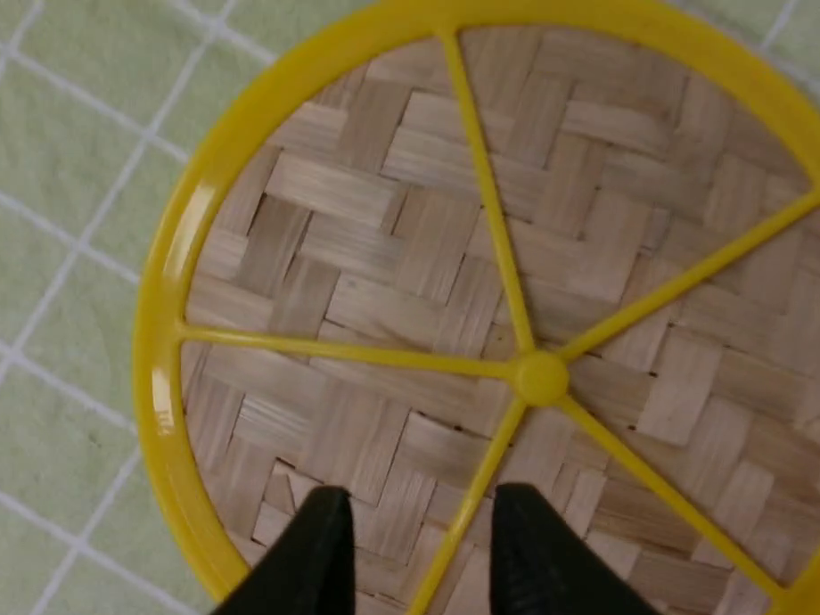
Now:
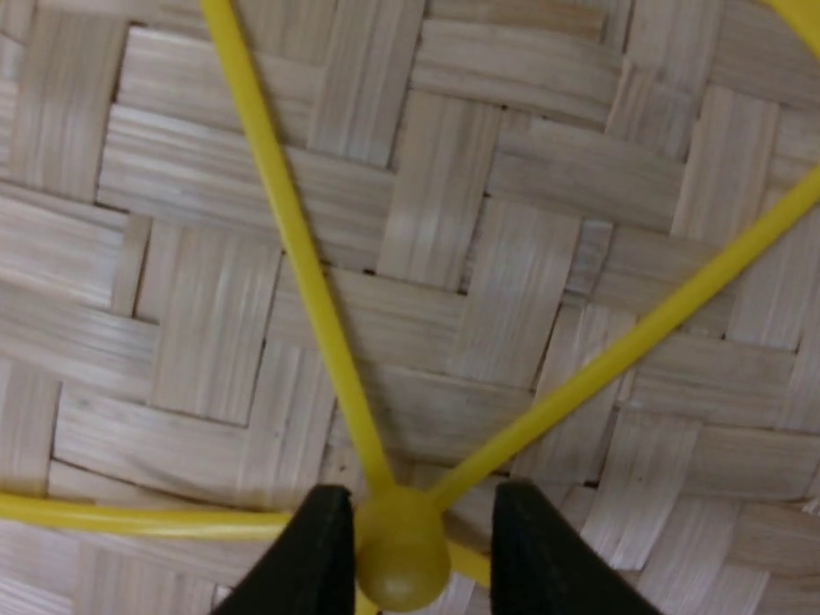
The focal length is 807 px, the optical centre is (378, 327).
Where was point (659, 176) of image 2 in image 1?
[694, 188]
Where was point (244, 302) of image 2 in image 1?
[455, 234]
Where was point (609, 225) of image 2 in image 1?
[667, 212]
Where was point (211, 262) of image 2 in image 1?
[441, 209]
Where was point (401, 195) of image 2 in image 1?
[550, 183]
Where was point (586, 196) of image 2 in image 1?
[653, 194]
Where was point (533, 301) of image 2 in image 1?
[619, 251]
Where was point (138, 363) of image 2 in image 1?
[390, 262]
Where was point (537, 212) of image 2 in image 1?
[625, 201]
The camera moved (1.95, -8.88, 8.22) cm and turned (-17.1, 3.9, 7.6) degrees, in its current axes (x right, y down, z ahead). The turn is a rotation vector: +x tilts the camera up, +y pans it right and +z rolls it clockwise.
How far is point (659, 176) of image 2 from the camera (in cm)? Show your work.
In image 1: (694, 188)
Lens distortion: small
Without the rotation = (694, 188) rotated by (17.1, -3.9, -7.6) degrees = (624, -117)
Disparity in y = -117 - 176 = -293 px
Pixels from centre = -117 - 327 = -444 px
Depth = (focal length × move down - pixels from centre × move ahead) / disparity = (807 × (-8.88) - (-444) × 8.22) / (-293) = (-7166.16 - (-3649.68)) / (-293) = -3516.48 / (-293) = 12.0 cm
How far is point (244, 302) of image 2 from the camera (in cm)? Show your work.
In image 1: (455, 234)
Lens distortion: small
Without the rotation = (455, 234) rotated by (17.1, -3.9, -7.6) degrees = (373, -32)
Disparity in y = -32 - 302 = -334 px
Pixels from centre = -32 - 327 = -359 px
Depth = (focal length × move down - pixels from centre × move ahead) / disparity = (807 × (-8.88) - (-359) × 8.22) / (-334) = (-7166.16 - (-2950.98)) / (-334) = -4215.18 / (-334) = 12.6 cm
